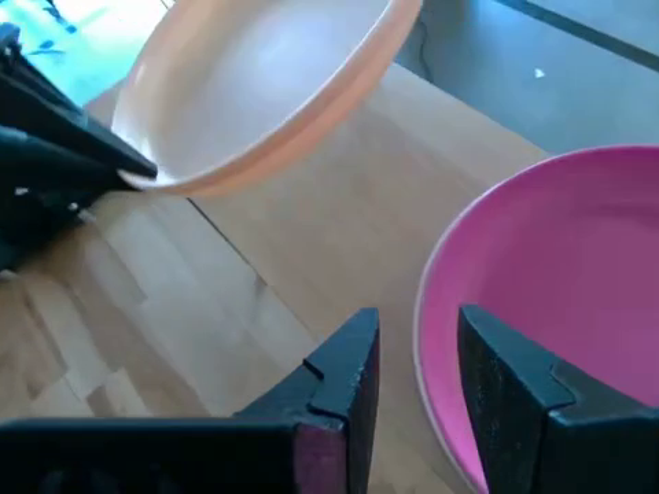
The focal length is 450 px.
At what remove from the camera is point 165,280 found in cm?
50.4

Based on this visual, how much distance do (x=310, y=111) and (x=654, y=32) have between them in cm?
201.0

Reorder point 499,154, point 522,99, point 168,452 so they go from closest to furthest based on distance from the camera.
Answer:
point 168,452
point 499,154
point 522,99

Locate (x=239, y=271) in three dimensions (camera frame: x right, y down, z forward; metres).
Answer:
(-0.094, 0.026, 0.486)

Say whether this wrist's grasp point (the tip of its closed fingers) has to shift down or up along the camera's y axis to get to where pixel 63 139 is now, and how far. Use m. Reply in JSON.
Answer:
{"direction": "up", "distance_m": 0.065}

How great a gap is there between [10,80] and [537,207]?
9.58 inches

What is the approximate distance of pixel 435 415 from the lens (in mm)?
193

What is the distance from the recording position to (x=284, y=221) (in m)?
0.32

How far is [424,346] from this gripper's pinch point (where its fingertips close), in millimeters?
110

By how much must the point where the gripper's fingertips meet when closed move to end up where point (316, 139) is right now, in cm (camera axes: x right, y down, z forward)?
(-2.7, -6.0, 6.5)

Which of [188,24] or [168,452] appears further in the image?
[188,24]

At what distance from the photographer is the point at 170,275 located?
19.94 inches

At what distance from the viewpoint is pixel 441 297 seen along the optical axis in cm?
22.3

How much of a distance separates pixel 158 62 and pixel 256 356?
0.27 m

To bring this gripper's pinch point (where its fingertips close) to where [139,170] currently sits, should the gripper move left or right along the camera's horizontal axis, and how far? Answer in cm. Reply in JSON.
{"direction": "left", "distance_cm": 11.1}

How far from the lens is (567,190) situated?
9.00 inches

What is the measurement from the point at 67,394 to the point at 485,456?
19.38 inches

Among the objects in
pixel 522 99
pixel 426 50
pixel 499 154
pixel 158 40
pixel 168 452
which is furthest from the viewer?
pixel 426 50

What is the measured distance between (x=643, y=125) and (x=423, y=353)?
5.281ft

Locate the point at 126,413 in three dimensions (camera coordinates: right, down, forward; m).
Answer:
(-0.191, 0.158, 0.440)

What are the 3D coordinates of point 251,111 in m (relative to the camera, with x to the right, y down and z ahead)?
(-0.037, -0.066, 0.220)

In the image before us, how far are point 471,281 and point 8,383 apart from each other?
19.55 inches

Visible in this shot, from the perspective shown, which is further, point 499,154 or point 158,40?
point 499,154

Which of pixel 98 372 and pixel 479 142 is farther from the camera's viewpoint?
pixel 98 372

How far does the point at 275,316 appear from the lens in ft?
1.48

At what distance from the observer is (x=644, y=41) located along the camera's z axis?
1.54m

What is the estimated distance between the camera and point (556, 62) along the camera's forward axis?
1.60m
